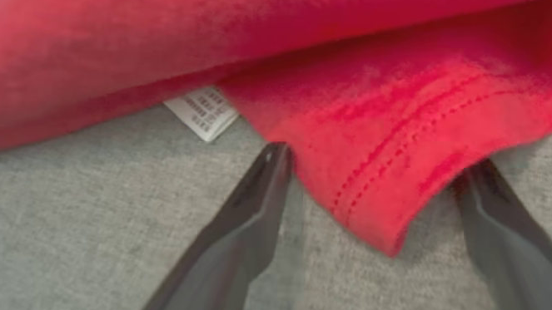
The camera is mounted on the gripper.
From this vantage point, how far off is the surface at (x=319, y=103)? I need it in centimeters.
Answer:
10.6 centimeters
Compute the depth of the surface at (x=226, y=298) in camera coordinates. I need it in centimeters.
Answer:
7.5 centimeters
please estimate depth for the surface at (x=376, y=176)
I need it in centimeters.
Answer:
8.8 centimeters
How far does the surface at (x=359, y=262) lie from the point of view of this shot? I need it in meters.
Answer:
0.097 meters
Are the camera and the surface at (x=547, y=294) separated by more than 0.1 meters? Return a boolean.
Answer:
false
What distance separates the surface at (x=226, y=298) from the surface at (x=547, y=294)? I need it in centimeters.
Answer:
5.3 centimeters
